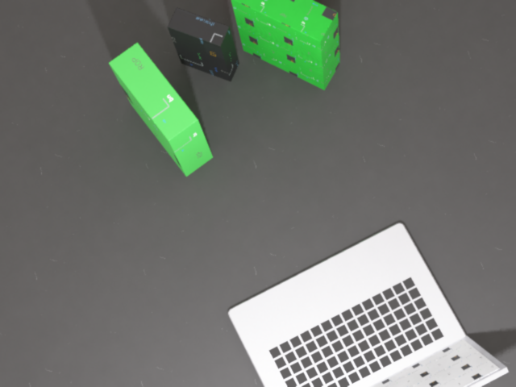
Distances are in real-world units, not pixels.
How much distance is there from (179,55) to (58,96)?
0.764ft

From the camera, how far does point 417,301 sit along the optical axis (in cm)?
188.5

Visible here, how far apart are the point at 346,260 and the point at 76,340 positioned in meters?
0.469

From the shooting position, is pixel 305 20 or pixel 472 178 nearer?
pixel 305 20

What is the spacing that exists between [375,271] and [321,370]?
0.187 m

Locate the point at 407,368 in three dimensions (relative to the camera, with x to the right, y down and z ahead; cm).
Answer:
(23.9, 28.1, 184.6)

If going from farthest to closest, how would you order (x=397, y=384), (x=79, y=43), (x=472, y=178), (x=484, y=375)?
(x=79, y=43), (x=472, y=178), (x=397, y=384), (x=484, y=375)

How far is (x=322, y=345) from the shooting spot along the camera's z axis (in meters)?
1.878

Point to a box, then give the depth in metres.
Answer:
[204, 43], 1.906 metres

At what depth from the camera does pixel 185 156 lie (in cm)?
191.3

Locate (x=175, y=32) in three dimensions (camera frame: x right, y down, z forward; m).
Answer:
(-0.137, -0.267, 1.913)

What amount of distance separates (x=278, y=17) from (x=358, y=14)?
0.266 m

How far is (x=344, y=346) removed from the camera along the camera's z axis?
1876mm

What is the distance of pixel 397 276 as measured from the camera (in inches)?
74.80

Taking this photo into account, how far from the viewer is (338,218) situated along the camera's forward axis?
1949 millimetres

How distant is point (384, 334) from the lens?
1.874 metres

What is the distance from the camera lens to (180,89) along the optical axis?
2040 millimetres

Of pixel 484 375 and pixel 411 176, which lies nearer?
pixel 484 375
